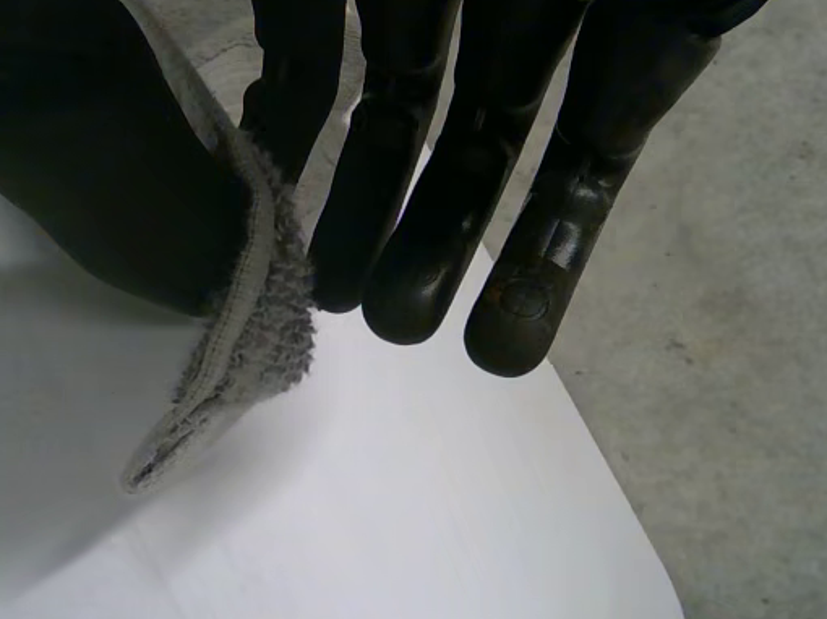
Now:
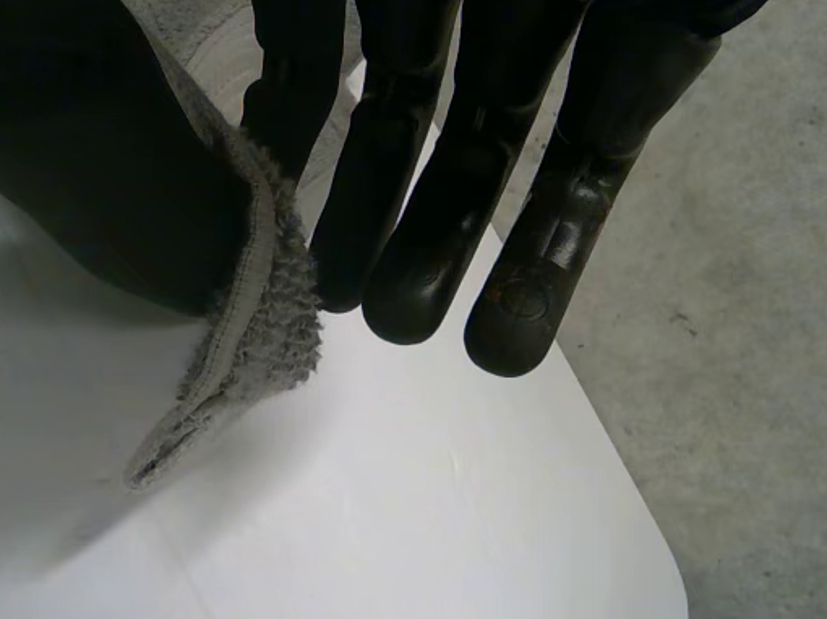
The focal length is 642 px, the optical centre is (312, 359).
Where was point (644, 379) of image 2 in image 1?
[641, 406]
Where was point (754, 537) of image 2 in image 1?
[752, 563]
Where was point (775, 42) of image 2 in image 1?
[766, 80]
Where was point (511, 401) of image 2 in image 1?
[508, 433]
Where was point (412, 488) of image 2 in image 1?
[409, 529]
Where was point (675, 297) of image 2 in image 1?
[671, 325]
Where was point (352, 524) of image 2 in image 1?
[350, 568]
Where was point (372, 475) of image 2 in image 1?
[370, 518]
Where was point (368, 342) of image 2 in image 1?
[367, 383]
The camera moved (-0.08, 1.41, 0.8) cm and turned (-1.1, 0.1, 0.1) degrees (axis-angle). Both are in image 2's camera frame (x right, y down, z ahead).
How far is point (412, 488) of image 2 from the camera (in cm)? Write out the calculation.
Match in image 1: (409, 529)
Lens distortion: small
With the camera's turn undone = (409, 529) rotated by (1.1, -0.1, -0.1) degrees = (408, 516)
Parallax in y = 516 - 488 = 28 px
Pixels from centre = 516 - 359 = 157 px
Depth = (focal length * move down - pixels from centre * move ahead) / parallax = (642 * 1.41 - 157 * 0.8) / 28 = (905.22 - 125.6) / 28 = 779.62 / 28 = 27.8 cm
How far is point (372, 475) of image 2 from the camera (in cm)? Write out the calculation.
Match in image 1: (370, 518)
Lens distortion: small
With the camera's turn undone = (370, 518) rotated by (1.1, -0.1, -0.1) degrees = (369, 505)
Parallax in y = 505 - 475 = 30 px
Pixels from centre = 505 - 359 = 146 px
Depth = (focal length * move down - pixels from centre * move ahead) / parallax = (642 * 1.41 - 146 * 0.8) / 30 = (905.22 - 116.8) / 30 = 788.42 / 30 = 26.3 cm
